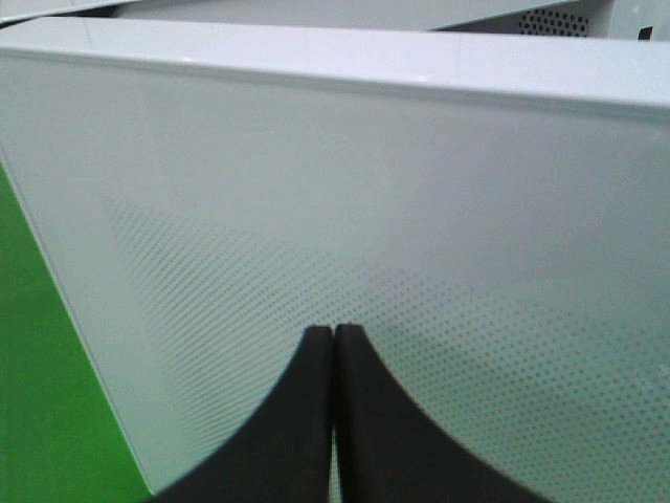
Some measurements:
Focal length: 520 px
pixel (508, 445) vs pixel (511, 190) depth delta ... 3 cm
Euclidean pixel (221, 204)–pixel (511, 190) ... 8 cm
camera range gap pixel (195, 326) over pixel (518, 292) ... 6 cm
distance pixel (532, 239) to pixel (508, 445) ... 6 cm
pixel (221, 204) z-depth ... 15 cm
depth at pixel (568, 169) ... 10 cm
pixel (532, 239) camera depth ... 11 cm
